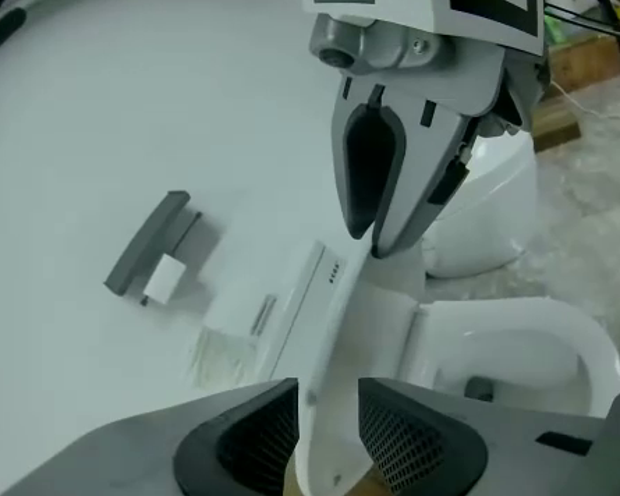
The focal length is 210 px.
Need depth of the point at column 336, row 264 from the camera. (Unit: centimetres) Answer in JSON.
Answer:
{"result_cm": 42.1}
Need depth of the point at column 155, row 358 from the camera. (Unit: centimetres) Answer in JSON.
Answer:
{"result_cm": 42.5}
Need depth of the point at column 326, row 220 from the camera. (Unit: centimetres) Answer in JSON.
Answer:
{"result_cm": 81.3}
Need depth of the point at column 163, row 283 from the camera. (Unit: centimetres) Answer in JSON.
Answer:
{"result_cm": 43.3}
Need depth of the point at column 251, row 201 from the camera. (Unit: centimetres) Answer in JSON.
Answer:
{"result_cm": 67.3}
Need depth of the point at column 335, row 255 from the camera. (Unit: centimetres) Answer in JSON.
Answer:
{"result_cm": 42.5}
